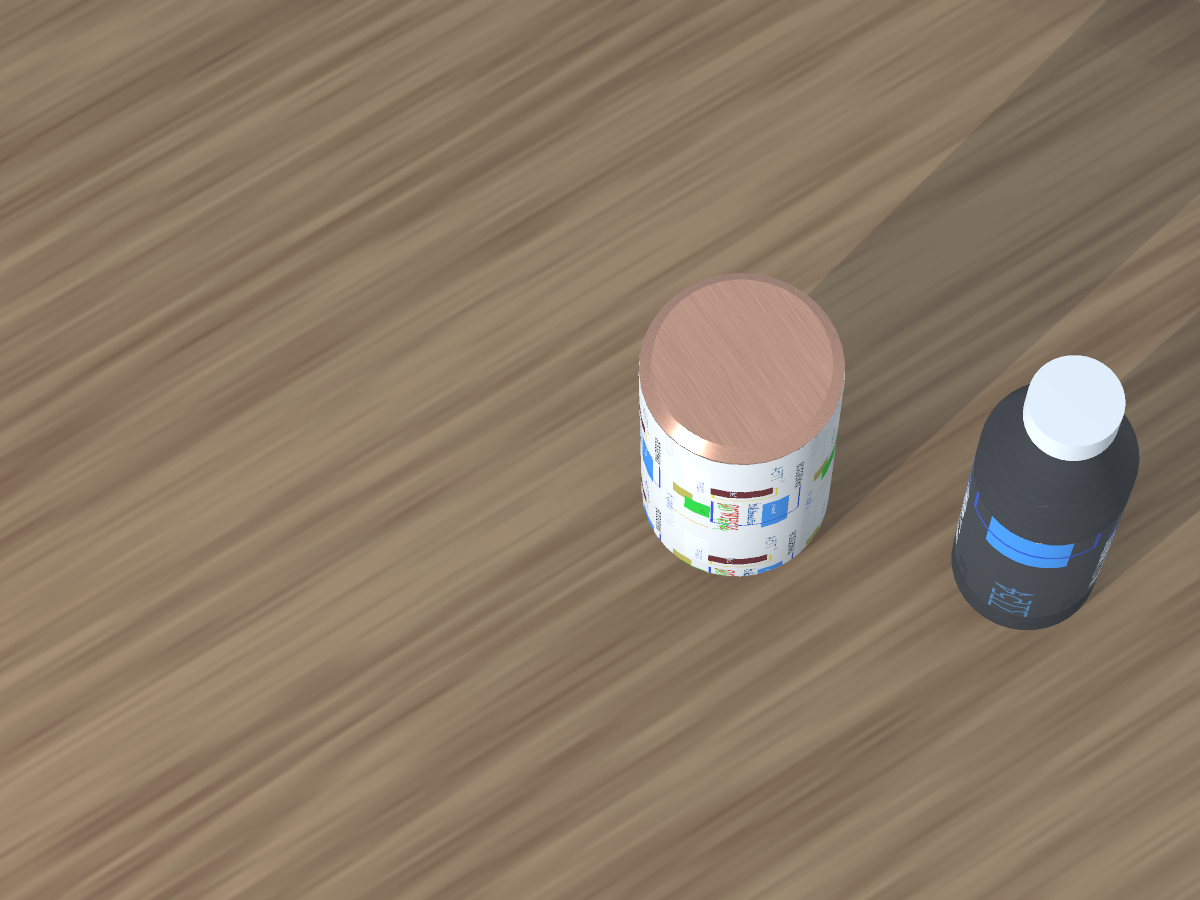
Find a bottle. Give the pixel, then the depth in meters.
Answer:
(1045, 495), 1.008 meters

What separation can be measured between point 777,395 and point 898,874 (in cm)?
18.1

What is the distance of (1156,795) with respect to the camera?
1.097 meters

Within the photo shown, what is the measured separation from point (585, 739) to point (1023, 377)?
206mm

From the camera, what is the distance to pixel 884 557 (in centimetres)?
112.9

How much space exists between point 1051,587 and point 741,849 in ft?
0.453

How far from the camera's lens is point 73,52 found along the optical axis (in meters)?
1.205

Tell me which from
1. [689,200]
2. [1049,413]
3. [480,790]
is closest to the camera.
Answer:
[1049,413]

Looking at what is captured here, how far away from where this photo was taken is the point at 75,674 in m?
1.120

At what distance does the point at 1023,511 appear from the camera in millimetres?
1017

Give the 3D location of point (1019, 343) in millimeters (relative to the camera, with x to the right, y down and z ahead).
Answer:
(151, -38, 1156)

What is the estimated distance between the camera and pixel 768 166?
1.183 m

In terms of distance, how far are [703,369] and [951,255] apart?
0.588 ft

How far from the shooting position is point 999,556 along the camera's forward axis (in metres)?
1.060

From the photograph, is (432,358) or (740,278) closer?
(740,278)

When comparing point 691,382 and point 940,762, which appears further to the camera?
point 940,762

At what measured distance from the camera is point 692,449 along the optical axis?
40.08 inches

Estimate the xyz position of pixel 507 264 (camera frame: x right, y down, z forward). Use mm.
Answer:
(-34, -68, 1171)
